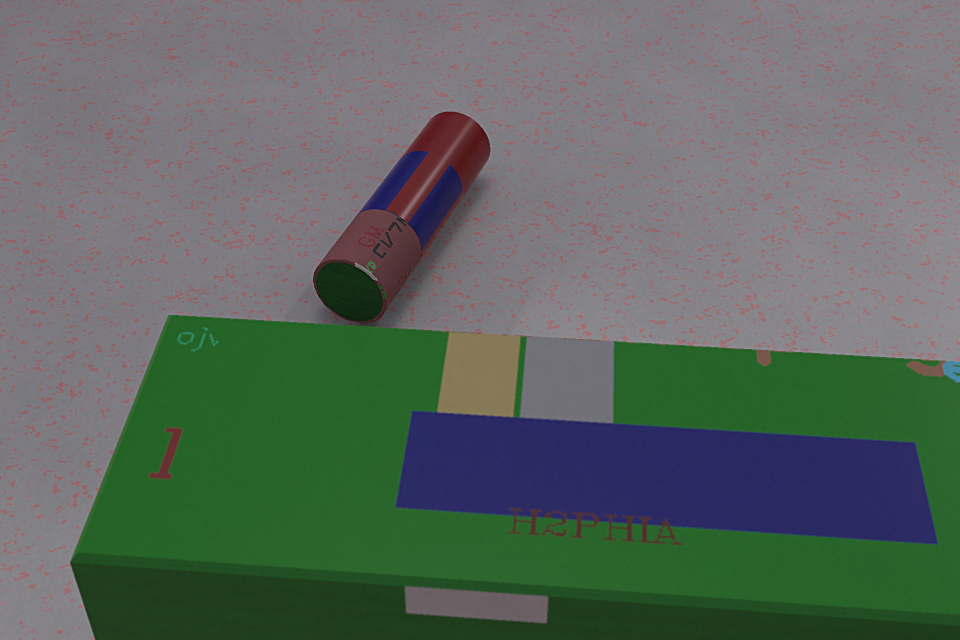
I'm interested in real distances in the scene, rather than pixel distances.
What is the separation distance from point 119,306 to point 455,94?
120 mm

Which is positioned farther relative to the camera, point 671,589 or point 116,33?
point 116,33

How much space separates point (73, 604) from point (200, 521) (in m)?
0.109

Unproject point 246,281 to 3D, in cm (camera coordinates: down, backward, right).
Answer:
(-0.9, -31.0, -5.5)

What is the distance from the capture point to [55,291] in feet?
1.008

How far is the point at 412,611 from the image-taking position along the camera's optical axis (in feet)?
0.469

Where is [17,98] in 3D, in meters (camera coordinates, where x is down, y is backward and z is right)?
(-0.063, -0.370, -0.131)

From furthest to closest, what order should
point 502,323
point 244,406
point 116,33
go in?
point 116,33 > point 502,323 > point 244,406

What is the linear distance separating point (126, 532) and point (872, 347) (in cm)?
19.7

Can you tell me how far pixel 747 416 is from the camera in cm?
15.8

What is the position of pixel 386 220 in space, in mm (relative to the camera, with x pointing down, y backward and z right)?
(-23, -298, -21)

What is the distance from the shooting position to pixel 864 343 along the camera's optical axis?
0.967 ft

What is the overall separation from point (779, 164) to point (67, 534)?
0.666 ft

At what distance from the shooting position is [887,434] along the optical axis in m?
0.156

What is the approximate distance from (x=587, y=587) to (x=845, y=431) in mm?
40

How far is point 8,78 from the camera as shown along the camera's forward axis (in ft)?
1.241

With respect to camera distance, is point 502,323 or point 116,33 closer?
point 502,323

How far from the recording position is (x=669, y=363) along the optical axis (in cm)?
16.5

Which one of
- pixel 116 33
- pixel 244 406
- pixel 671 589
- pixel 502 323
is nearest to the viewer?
pixel 671 589

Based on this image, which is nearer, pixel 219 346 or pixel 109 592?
pixel 109 592

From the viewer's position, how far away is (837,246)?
32.1 cm

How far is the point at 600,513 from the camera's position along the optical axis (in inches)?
5.78

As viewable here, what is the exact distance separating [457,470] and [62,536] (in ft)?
0.427
